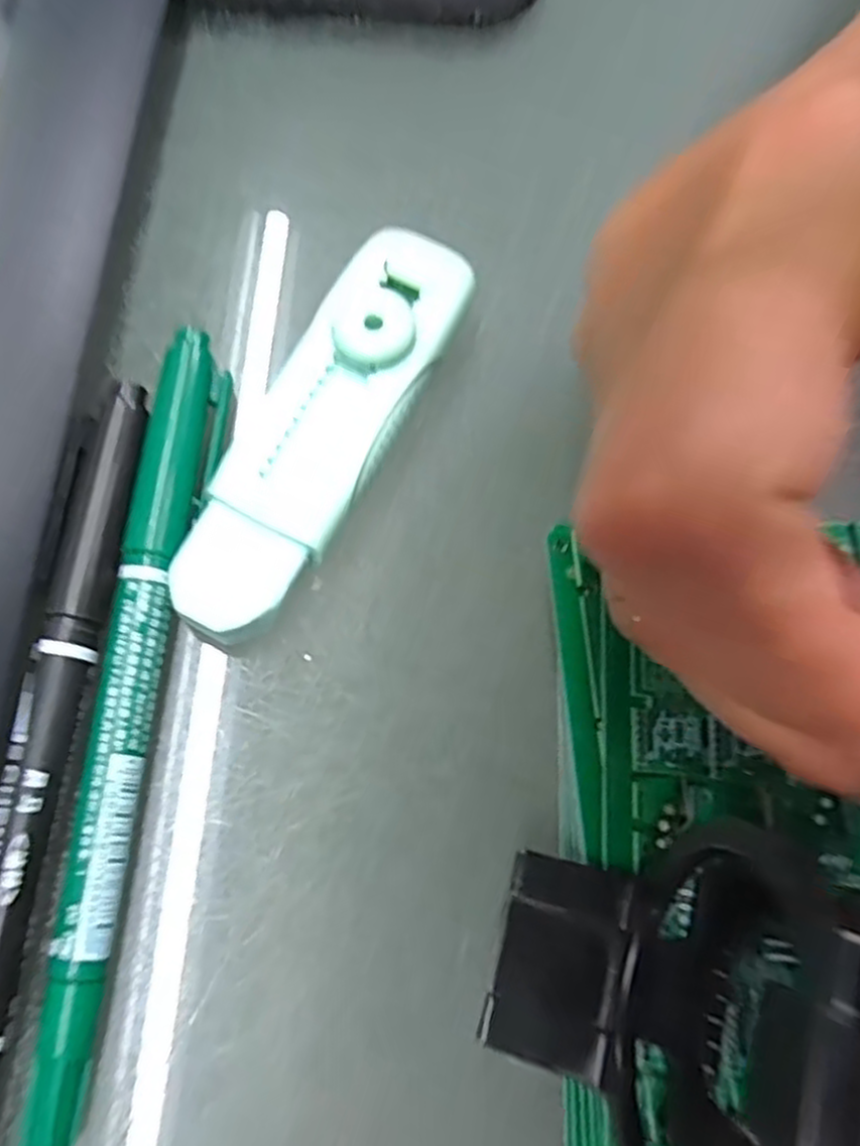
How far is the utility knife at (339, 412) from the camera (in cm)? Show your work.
Edges: (437, 242), (197, 633)
Physical span parallel to the image plane ~ 8.4 cm
Span in pixels = sqrt((437 - 197)**2 + (633 - 242)**2) = 459 px
Focal length ~ 800 px
Distance = focal length * physical span / span in pixels = 800 * 8.4 / 459 = 14.6 cm
